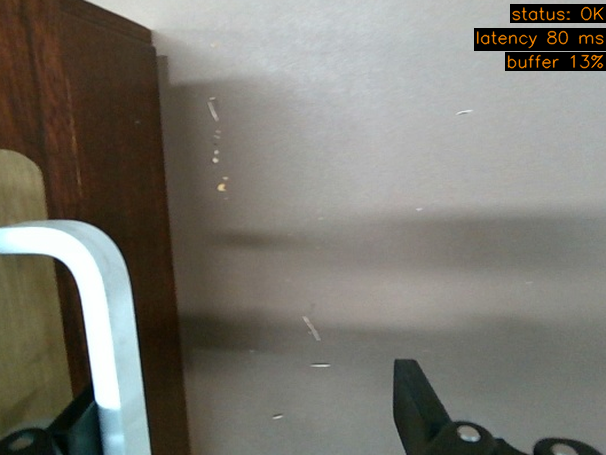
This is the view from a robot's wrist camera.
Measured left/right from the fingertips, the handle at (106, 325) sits 38 millimetres to the left.
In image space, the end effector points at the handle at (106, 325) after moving up.
